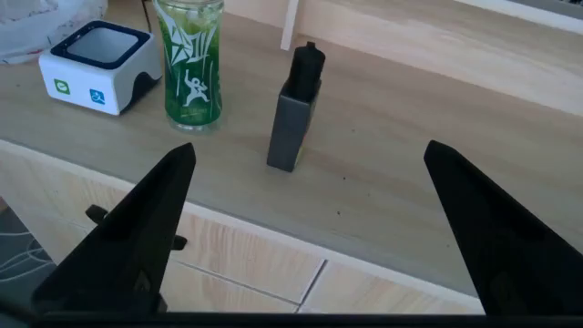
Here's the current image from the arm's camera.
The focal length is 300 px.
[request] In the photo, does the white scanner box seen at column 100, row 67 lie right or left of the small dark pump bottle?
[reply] left
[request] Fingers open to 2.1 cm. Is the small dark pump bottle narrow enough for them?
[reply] no
